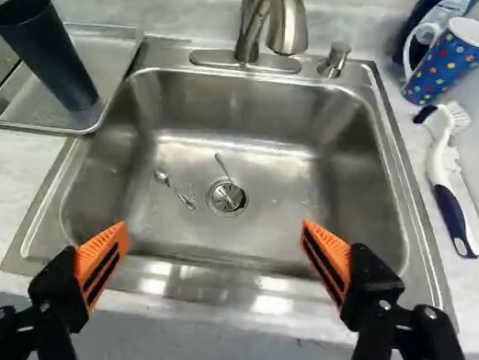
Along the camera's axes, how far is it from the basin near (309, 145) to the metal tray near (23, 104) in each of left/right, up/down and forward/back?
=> left 65.7 centimetres, then up 6.4 centimetres, then back 16.3 centimetres
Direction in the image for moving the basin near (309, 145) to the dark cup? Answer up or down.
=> up
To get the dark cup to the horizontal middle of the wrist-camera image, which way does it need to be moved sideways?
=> right
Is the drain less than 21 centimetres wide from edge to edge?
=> yes
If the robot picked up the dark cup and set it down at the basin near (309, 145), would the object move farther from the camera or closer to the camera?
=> farther
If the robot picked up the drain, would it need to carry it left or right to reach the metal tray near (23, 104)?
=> left
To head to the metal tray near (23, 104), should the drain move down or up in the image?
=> up
